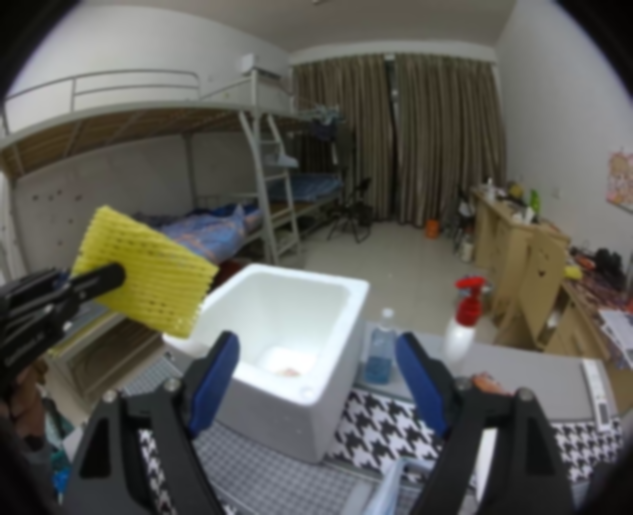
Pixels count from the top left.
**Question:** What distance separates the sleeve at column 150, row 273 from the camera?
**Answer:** About 0.15 meters

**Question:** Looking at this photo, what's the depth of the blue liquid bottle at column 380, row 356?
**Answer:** About 0.31 meters

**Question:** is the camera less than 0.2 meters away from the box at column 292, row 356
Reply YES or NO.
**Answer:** NO

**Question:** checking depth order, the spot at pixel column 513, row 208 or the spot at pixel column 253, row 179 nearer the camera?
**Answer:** The spot at pixel column 513, row 208

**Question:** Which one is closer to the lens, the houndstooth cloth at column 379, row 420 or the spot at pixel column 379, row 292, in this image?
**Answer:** The houndstooth cloth at column 379, row 420

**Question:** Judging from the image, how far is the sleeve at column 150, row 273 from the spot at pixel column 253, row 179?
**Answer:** About 3.34 meters

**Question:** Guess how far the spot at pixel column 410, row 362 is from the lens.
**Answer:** About 0.10 meters

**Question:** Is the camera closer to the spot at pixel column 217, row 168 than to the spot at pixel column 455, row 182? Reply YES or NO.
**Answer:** YES

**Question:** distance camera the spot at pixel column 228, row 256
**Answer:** About 1.43 meters

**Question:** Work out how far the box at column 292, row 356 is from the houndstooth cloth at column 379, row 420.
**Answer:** About 0.16 meters

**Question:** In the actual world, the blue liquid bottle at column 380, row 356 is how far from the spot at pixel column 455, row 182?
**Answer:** About 3.53 meters

